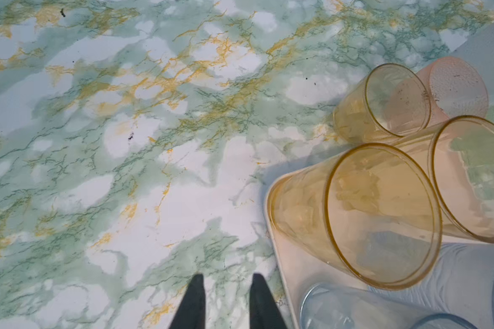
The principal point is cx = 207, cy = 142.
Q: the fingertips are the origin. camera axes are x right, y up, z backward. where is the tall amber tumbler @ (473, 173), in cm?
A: (21.1, 1.2, -14.7)
